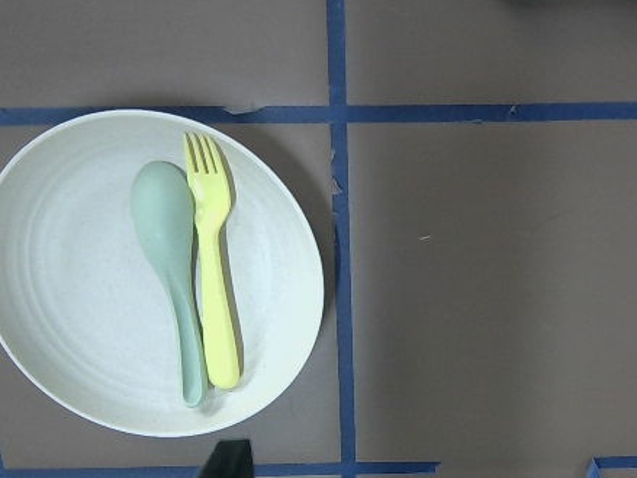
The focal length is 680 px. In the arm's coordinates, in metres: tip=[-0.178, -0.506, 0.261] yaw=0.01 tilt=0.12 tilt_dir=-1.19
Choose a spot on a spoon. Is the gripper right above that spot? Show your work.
Spoon: at (173, 272)
Spot straight below the gripper: (415, 216)
Error right in the image: about -0.146 m
Error up in the image: about -0.029 m
Image right, in the arm's axes = (cos(yaw), sin(yaw)) = (cos(0.01), sin(0.01)) = (1.000, 0.010)
Image up, in the arm's axes = (-sin(yaw), cos(yaw)) = (-0.010, 1.000)
Move = error right * image right + error up * image up = -0.146 * (1.000, 0.010) + (-0.029) * (-0.010, 1.000) = (-0.146, -0.030) m
Target = tip + move = (-0.178, -0.506) + (-0.146, -0.030) = (-0.324, -0.536) m
Length of the move = sqrt((-0.146)^2 + (-0.030)^2) = 0.149 m
Lined up (within 0.02 m)? 0.149 >= 0.02, so no
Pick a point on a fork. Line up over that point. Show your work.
Fork: at (216, 272)
Spot straight below the gripper: (415, 216)
Error right in the image: about -0.120 m
Error up in the image: about -0.030 m
Image right, in the arm's axes = (cos(yaw), sin(yaw)) = (cos(0.01), sin(0.01)) = (1.000, 0.010)
Image up, in the arm's axes = (-sin(yaw), cos(yaw)) = (-0.010, 1.000)
Move = error right * image right + error up * image up = -0.120 * (1.000, 0.010) + (-0.030) * (-0.010, 1.000) = (-0.120, -0.031) m
Target = tip + move = (-0.178, -0.506) + (-0.120, -0.031) = (-0.298, -0.537) m
Length of the move = sqrt((-0.120)^2 + (-0.031)^2) = 0.124 m
Lined up already (within 0.02 m)? 0.124 >= 0.02, so no
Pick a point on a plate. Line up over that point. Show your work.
Plate: at (67, 284)
Spot straight below the gripper: (415, 216)
Error right in the image: about -0.215 m
Error up in the image: about -0.038 m
Image right, in the arm's axes = (cos(yaw), sin(yaw)) = (cos(0.01), sin(0.01)) = (1.000, 0.010)
Image up, in the arm's axes = (-sin(yaw), cos(yaw)) = (-0.010, 1.000)
Move = error right * image right + error up * image up = -0.215 * (1.000, 0.010) + (-0.038) * (-0.010, 1.000) = (-0.215, -0.040) m
Target = tip + move = (-0.178, -0.506) + (-0.215, -0.040) = (-0.393, -0.546) m
Length of the move = sqrt((-0.215)^2 + (-0.040)^2) = 0.219 m
Lined up already (within 0.02 m)? 0.219 >= 0.02, so no
